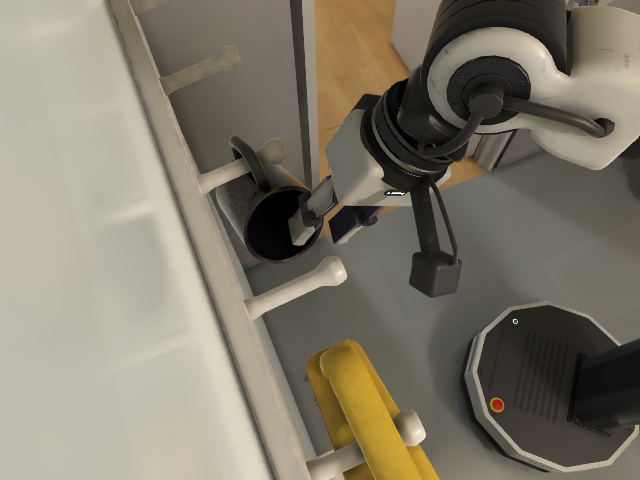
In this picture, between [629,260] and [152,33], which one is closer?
[152,33]

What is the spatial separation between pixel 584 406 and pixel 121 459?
1701mm

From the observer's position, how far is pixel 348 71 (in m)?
2.532

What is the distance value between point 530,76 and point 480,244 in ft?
6.441

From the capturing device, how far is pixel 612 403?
1315 millimetres

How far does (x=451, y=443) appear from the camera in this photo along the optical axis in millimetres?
1732

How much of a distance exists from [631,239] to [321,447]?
163.0 cm

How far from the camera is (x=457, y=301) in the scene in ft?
6.450

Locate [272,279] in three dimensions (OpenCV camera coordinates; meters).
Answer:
(-0.207, 0.172, 2.021)

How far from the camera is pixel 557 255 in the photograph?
2.049 m

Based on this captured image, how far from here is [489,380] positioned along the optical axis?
1.583 m

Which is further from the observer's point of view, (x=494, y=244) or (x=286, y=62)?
(x=494, y=244)

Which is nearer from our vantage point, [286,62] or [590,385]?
[286,62]

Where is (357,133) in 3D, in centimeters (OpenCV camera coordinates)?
(2.5, -7.0, 30.5)

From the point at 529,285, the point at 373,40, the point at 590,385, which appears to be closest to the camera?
the point at 590,385

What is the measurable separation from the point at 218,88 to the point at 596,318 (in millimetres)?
1755

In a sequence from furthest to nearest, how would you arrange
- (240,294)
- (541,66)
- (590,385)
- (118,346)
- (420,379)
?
(420,379), (590,385), (240,294), (541,66), (118,346)

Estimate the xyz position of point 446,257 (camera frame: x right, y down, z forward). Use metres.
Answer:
(0.080, 0.011, 0.293)

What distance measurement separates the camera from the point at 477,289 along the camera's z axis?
1.988 metres

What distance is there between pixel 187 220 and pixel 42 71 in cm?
21.9

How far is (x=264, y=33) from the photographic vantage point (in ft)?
3.381

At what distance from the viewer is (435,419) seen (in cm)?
176.8

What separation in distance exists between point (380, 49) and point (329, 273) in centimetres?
252.0
